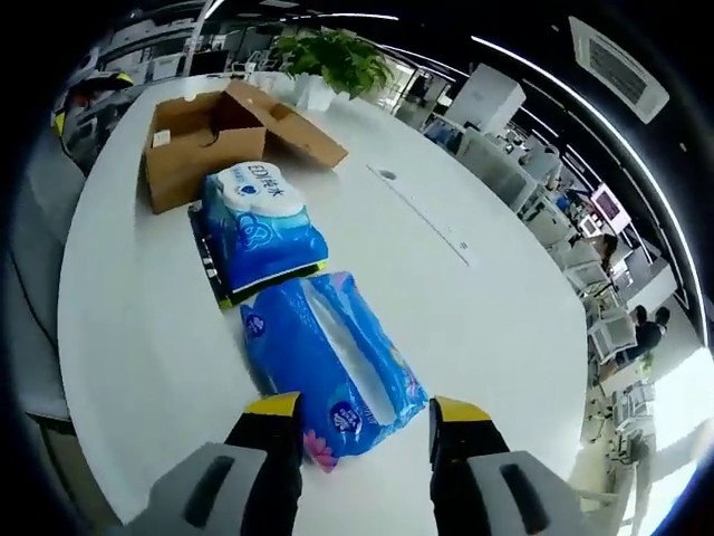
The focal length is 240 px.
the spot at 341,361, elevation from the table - 6.2 cm
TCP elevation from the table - 7.1 cm
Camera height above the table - 19.2 cm
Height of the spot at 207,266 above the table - 0.0 cm
